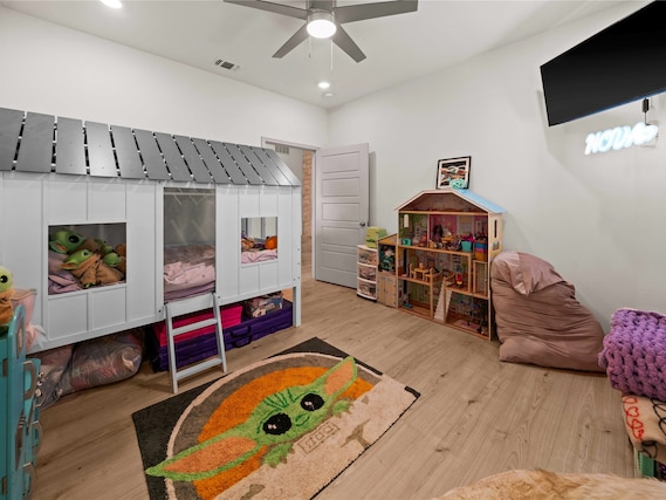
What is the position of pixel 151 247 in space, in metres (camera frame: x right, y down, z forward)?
(-1.33, -0.02, 2.05)

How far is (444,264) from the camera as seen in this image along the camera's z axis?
3.52m

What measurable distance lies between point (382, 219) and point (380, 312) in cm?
139

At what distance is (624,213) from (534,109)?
1.21m

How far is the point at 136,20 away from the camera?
2.51 m

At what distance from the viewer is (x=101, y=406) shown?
178 cm

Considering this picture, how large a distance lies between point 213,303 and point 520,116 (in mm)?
3416

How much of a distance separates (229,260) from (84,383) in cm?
128

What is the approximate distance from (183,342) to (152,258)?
0.70 meters

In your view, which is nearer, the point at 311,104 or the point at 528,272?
the point at 528,272

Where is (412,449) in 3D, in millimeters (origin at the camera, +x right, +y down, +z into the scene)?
(416, 1055, 1560)

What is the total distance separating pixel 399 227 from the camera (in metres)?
3.63

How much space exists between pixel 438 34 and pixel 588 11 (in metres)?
1.16

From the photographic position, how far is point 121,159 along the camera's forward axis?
1.97m

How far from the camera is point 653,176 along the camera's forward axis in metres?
2.40

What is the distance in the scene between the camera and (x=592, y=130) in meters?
2.63

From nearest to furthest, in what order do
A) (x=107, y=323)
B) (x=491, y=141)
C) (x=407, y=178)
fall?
(x=107, y=323), (x=491, y=141), (x=407, y=178)

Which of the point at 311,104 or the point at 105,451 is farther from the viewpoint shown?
the point at 311,104

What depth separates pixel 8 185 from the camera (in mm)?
1539

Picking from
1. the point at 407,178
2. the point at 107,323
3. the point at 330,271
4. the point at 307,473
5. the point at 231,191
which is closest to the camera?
the point at 307,473

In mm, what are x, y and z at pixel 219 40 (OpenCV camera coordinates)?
(-1144, -2094, 2847)

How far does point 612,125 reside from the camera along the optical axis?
8.28 feet

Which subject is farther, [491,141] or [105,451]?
[491,141]
